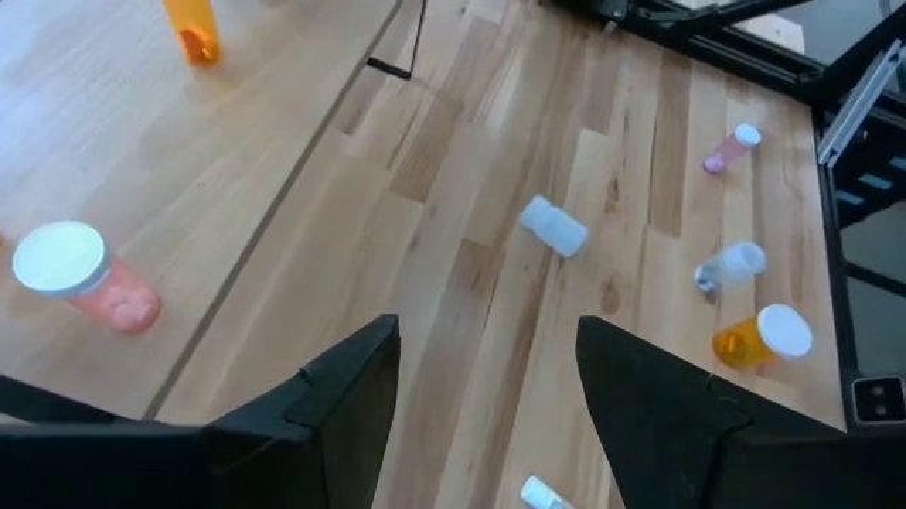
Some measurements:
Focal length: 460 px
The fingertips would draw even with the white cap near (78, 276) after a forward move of 4.5 cm.
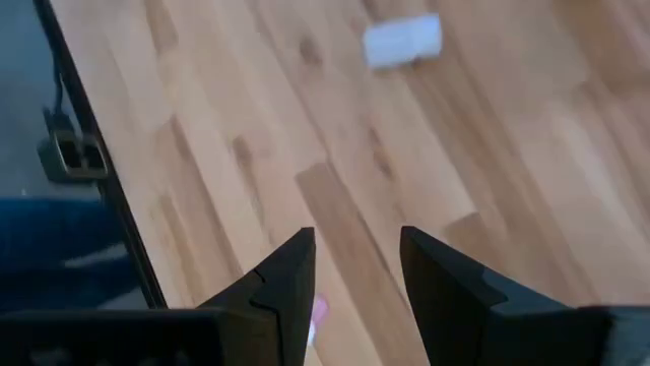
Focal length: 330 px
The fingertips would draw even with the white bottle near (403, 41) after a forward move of 19.9 cm.
